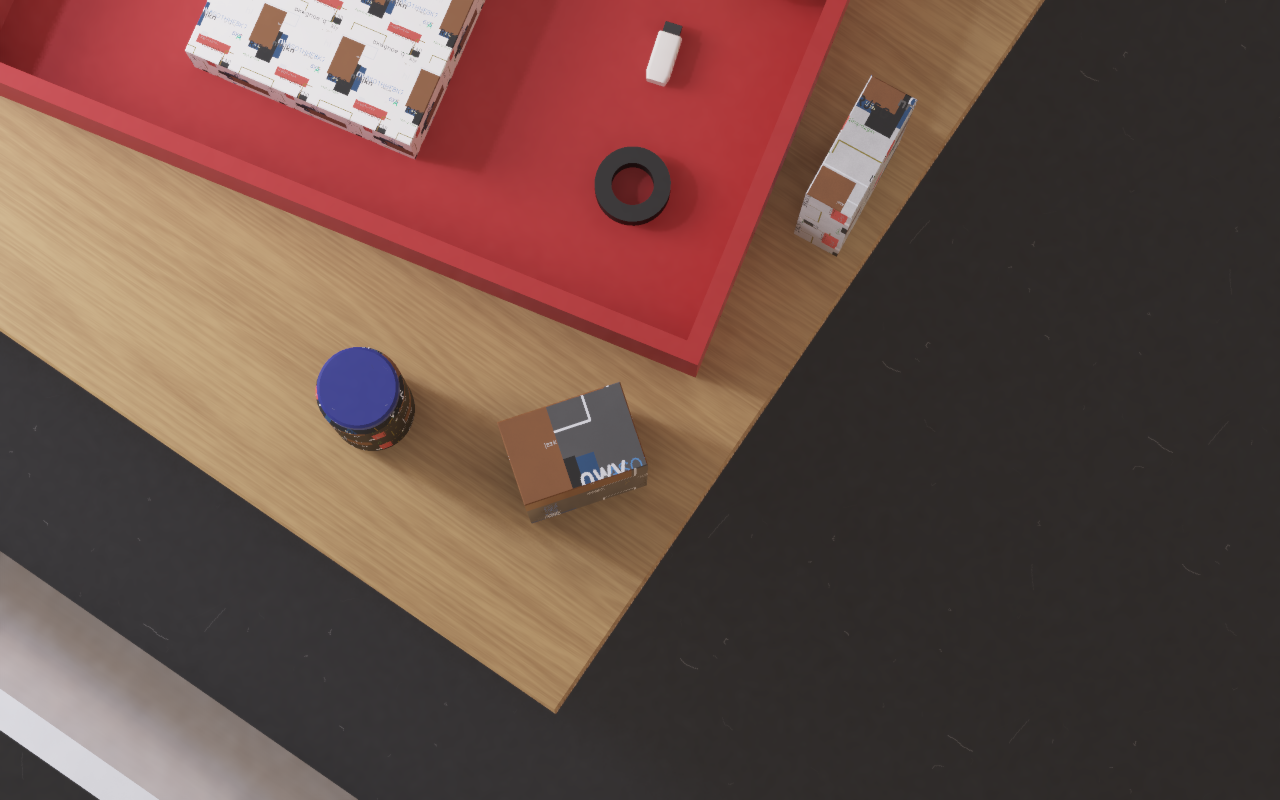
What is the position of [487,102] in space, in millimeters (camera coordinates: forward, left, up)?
(2462, 115, 225)

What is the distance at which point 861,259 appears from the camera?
245.2 cm

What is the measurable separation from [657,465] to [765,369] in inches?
4.27

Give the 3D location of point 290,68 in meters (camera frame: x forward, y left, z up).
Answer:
(2.406, 0.258, 0.245)

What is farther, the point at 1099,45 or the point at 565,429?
the point at 1099,45

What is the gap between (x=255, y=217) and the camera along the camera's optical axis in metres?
2.454

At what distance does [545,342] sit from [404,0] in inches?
10.81

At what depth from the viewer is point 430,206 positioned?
2453 mm

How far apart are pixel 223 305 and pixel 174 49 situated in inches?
7.84

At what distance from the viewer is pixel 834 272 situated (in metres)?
2.451

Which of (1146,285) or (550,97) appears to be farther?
(1146,285)

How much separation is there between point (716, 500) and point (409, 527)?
2.825 feet

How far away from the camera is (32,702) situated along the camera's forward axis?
2.013m

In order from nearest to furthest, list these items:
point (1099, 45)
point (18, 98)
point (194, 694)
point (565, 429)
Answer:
point (565, 429) → point (18, 98) → point (194, 694) → point (1099, 45)

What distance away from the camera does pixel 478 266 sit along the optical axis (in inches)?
93.50

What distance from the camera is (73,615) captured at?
3.044 metres

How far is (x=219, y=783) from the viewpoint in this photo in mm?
2344
